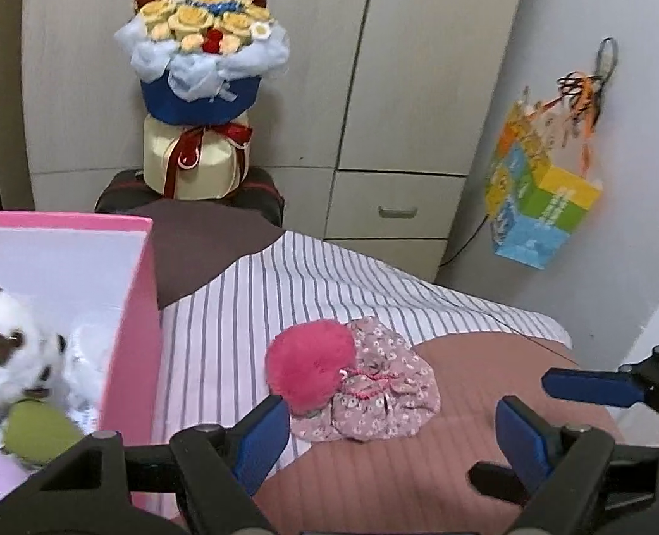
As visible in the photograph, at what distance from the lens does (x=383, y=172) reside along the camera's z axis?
109.9 centimetres

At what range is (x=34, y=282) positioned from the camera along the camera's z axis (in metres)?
0.297

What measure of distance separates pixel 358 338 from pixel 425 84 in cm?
82.0

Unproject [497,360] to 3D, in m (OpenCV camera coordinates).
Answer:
(0.148, 0.082, 0.395)

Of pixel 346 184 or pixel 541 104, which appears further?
pixel 346 184

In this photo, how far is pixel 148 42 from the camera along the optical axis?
58.5 cm

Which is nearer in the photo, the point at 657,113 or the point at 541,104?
the point at 657,113

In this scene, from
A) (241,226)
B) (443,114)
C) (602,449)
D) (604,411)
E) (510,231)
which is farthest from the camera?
(443,114)

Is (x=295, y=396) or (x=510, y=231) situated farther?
(x=510, y=231)

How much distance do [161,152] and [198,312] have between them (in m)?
0.459

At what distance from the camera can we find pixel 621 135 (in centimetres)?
64.5

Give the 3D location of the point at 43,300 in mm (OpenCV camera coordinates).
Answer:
(-216, 21, 308)

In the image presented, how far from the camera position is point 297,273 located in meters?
0.463

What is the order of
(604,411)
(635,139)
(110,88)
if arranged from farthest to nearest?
(110,88)
(635,139)
(604,411)

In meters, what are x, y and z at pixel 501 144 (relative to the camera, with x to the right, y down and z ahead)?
(0.334, -0.248, 0.871)

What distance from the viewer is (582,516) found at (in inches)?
2.30

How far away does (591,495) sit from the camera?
6.3 cm

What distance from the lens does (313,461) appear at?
0.287 metres

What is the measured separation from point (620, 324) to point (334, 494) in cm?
58.8

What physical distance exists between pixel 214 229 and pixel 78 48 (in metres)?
0.606

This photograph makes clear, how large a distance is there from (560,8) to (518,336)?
0.784m

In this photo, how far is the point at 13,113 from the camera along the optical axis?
0.958 meters

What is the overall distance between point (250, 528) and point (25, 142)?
41.52 inches
